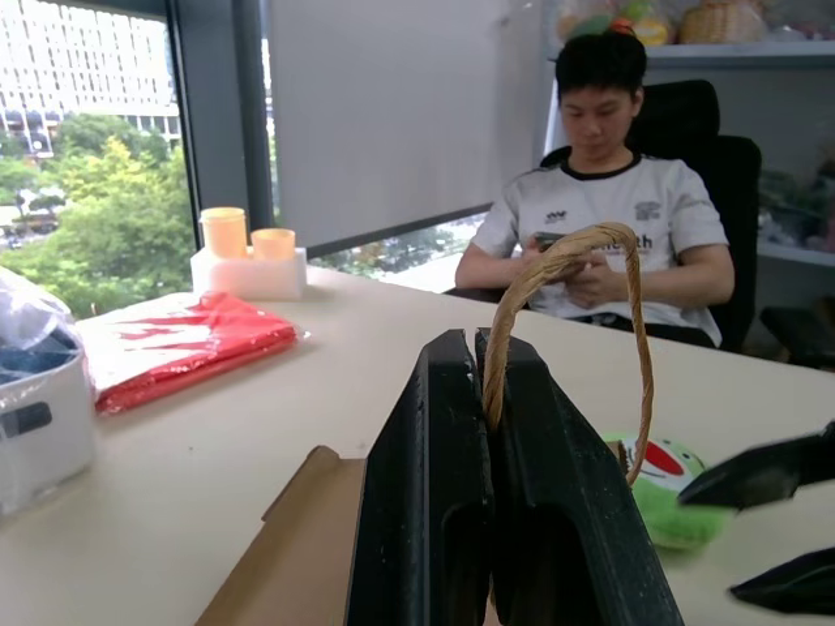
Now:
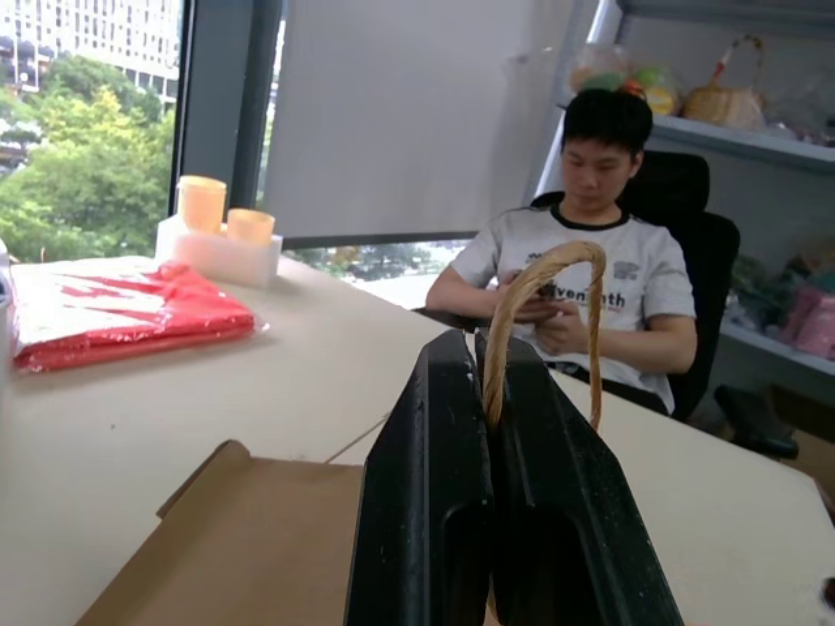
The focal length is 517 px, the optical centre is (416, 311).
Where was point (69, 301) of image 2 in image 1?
[129, 345]
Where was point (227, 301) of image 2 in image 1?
[267, 318]
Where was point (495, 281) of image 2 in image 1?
[518, 247]
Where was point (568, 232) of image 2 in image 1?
[582, 185]
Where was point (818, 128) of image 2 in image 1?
[827, 22]
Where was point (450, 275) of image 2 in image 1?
[474, 252]
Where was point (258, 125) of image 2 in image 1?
[262, 144]
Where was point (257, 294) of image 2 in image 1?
[293, 305]
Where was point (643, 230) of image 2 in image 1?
[658, 166]
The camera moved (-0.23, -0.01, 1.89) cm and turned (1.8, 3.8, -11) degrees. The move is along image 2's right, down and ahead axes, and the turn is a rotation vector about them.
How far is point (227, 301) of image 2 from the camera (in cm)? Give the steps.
In image 1: (267, 318)
Lens distortion: small
Without the rotation = (267, 318) rotated by (-1.8, -3.8, 11) degrees = (229, 302)
Shift in x = 229 − 227 = 2 px, too small to triangulate
Depth ≈ 56.5 cm
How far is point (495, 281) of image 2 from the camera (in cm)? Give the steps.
In image 1: (518, 247)
Lens distortion: small
Without the rotation = (518, 247) rotated by (-1.8, -3.8, 11) degrees = (491, 281)
Shift in x = 491 − 495 = -4 px, too small to triangulate
Depth ≈ 120.6 cm
